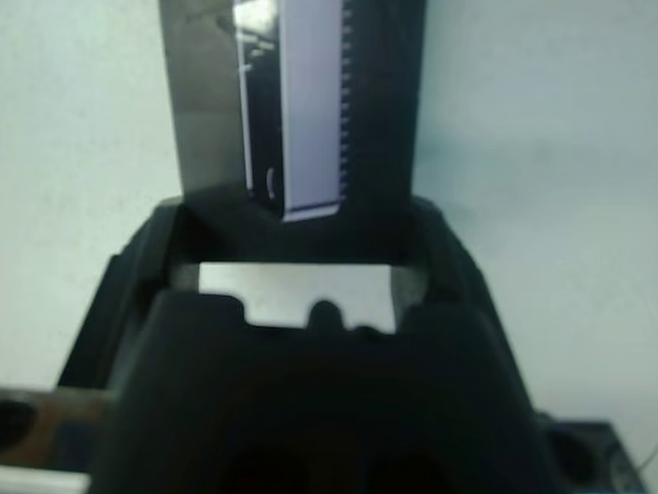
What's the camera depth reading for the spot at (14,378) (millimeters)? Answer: 151 mm.
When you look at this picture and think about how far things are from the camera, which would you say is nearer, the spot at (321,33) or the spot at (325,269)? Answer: The spot at (321,33).
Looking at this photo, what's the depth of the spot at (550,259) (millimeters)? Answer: 143 mm.
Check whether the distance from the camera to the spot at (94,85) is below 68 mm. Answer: Nope.
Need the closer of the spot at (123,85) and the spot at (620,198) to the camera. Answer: The spot at (123,85).
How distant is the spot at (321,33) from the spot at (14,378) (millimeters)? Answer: 183 mm.
